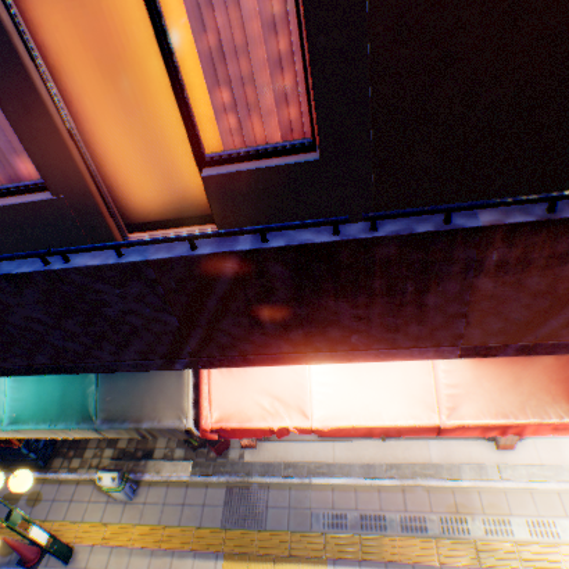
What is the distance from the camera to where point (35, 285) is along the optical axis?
3067 mm

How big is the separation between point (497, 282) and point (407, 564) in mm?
4987

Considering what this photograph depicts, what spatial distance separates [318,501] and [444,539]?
5.85 ft

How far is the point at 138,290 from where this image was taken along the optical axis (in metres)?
3.05

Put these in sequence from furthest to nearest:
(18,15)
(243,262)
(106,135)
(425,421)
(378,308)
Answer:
(425,421) > (106,135) > (18,15) > (378,308) > (243,262)

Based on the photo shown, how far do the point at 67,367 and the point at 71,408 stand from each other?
1.90m

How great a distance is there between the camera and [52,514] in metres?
7.22

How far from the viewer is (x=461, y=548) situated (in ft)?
20.0

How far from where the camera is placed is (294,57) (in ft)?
11.6

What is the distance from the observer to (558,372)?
456 cm

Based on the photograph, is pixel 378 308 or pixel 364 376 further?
pixel 364 376

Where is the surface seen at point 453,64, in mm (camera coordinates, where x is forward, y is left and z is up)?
(3234, -1164, 1534)

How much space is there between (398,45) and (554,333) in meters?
2.22

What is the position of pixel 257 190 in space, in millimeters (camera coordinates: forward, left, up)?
(3997, 256, 839)

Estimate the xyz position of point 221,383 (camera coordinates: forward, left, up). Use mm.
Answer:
(5084, 745, -1153)

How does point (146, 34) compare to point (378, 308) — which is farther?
point (146, 34)

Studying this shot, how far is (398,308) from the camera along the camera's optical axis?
9.93 ft

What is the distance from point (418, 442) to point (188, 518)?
3876mm

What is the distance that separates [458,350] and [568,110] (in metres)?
1.92

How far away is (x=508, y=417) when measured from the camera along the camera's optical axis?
4.51m

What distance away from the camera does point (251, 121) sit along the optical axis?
3929 millimetres

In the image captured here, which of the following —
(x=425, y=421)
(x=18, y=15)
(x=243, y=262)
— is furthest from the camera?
(x=425, y=421)

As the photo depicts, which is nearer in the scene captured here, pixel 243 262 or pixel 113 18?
pixel 243 262
